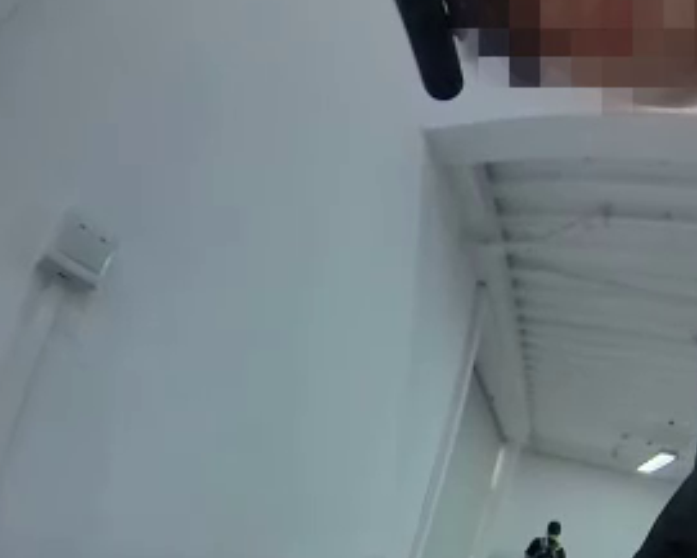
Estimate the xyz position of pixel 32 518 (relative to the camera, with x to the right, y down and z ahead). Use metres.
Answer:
(-0.429, 0.295, 0.347)

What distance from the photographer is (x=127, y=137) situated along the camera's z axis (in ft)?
1.847

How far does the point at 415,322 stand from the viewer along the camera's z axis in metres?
1.515

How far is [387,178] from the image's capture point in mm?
1326

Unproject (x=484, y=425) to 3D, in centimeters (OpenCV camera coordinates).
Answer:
(134.8, 133.5, 349.8)

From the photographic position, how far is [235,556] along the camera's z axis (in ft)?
2.138

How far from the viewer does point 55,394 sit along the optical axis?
420 millimetres

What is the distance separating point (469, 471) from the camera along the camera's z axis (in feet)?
10.327

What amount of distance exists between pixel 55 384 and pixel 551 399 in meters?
4.040

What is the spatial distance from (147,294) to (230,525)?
0.496 metres

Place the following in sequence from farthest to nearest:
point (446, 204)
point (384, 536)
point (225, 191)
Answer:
point (446, 204) > point (384, 536) > point (225, 191)

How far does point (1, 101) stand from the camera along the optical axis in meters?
0.397

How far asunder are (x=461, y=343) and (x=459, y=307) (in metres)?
0.220

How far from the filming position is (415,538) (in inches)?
62.65

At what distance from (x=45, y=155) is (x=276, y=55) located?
59.3cm

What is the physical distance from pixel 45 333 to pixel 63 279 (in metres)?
0.079

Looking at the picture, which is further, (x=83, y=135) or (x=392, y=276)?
(x=392, y=276)

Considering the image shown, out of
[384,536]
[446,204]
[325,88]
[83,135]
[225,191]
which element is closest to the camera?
[83,135]

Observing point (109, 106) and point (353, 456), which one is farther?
point (353, 456)

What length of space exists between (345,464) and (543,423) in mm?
3813

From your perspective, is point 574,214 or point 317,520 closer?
point 317,520

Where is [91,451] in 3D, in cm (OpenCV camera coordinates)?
(-37.4, 23.1, 44.7)

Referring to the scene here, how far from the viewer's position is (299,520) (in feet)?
2.798
